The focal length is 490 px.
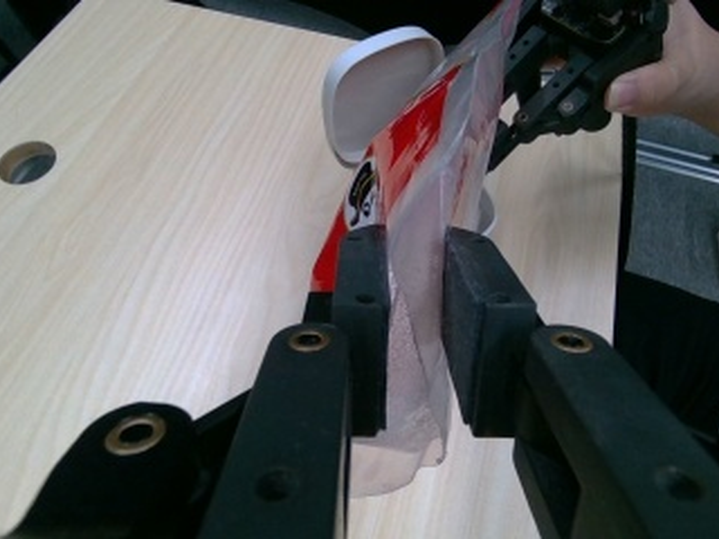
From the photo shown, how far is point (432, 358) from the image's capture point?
0.364 ft

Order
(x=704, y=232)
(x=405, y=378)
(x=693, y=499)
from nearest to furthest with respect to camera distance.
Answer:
(x=693, y=499), (x=405, y=378), (x=704, y=232)

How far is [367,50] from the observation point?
243 mm

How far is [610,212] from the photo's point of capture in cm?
41.6

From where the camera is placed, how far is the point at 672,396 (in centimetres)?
41.5

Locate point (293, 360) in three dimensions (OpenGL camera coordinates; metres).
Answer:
(-0.010, -0.013, -0.073)

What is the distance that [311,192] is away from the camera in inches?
16.82

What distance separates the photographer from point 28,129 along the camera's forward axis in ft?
1.521

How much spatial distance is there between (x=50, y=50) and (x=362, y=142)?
414 millimetres

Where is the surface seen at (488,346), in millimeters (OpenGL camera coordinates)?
(22, -13, -83)

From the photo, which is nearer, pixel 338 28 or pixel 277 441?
pixel 277 441

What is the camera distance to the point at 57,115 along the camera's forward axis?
471 millimetres

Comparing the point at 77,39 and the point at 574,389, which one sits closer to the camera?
the point at 574,389

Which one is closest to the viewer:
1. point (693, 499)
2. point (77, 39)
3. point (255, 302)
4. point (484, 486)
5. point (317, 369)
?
point (693, 499)

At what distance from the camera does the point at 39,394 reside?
0.344m

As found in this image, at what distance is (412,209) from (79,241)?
0.381 metres

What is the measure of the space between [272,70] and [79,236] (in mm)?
244

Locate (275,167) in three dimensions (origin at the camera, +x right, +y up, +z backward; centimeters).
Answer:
(-7.5, 9.1, -44.0)

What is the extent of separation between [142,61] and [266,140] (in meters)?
0.173

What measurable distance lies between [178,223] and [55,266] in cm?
9.9

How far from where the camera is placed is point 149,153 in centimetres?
44.8

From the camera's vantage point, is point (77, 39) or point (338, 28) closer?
point (77, 39)

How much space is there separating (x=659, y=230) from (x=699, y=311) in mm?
749
